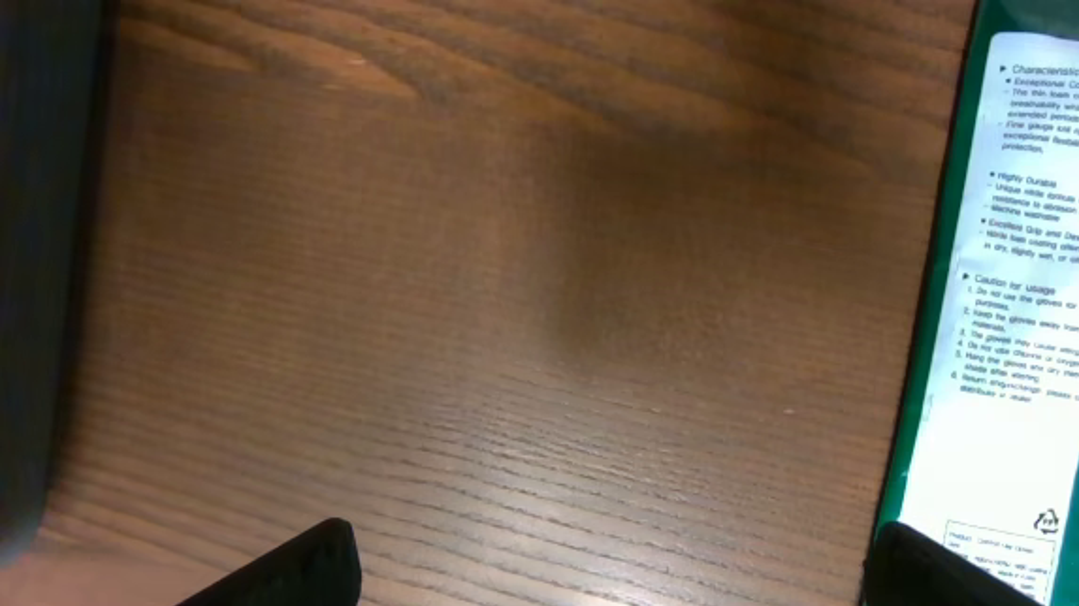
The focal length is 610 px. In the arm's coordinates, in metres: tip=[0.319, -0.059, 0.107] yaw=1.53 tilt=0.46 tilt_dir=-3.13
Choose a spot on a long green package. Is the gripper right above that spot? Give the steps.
Long green package: pixel (1047, 469)
Going straight down, the gripper lands at: (613, 439)
Gap right in the picture ~ 0.137 m
Gap up in the picture ~ -0.006 m
Picture right, in the arm's axes = (cos(yaw), sin(yaw)) = (cos(1.53), sin(1.53)) = (0.041, 0.999)
Picture up, in the arm's axes = (-sin(yaw), cos(yaw)) = (-0.999, 0.041)
Move = gap right * picture right + gap up * picture up = 0.137 * (0.041, 0.999) + (-0.006) * (-0.999, 0.041) = (0.012, 0.137) m
Target = tip + move = (0.319, -0.059) + (0.012, 0.137) = (0.331, 0.078) m
Distance to move = sqrt(0.012**2 + 0.137**2) = 0.138 m
Lined up (within 0.02 m)? 0.138 >= 0.02, so no
